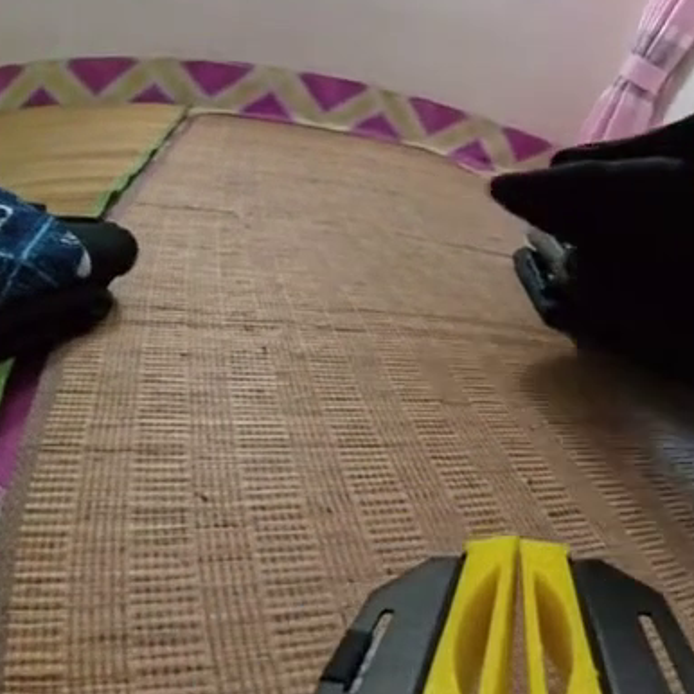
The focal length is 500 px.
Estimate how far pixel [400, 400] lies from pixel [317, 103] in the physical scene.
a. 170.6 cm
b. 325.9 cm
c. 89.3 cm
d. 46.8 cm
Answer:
a. 170.6 cm
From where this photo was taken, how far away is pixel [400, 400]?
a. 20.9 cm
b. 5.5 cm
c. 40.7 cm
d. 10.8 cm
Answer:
c. 40.7 cm
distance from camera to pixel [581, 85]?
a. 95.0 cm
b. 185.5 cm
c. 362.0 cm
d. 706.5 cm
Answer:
b. 185.5 cm
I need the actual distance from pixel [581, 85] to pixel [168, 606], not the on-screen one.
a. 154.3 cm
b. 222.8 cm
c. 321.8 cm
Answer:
b. 222.8 cm
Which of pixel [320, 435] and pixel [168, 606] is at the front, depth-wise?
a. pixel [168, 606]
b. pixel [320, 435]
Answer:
a. pixel [168, 606]
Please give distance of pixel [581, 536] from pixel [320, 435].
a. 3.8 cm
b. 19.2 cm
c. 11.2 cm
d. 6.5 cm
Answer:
b. 19.2 cm
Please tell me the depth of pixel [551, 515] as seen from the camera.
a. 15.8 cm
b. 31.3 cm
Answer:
b. 31.3 cm
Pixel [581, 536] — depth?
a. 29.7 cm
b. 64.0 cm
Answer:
a. 29.7 cm
